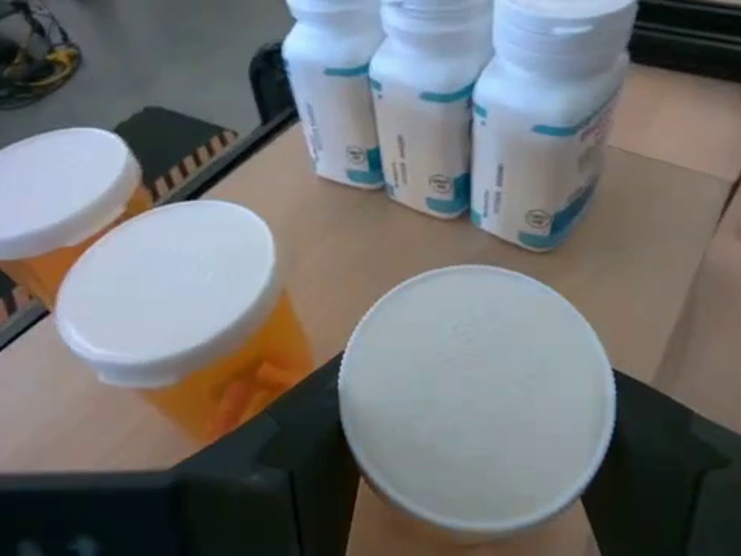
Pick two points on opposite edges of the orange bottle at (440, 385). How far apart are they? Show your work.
Real size ≈ 4.2 cm
Endpoints: (346, 351), (607, 446)
Size in the image = √((607 - 346)² + (446 - 351)²) = 278 px
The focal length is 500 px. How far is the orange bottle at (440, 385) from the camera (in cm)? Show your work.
Distance from the camera = focal length × real size / size in the image = 500 × 4.2 / 278 = 7.6 cm
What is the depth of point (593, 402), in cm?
7.4
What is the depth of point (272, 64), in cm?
35.8
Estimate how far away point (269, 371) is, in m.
0.122
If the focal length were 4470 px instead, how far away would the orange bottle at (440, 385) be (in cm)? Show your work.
Distance from the camera = focal length × real size / size in the image = 4470 × 4.2 / 278 = 67.5 cm
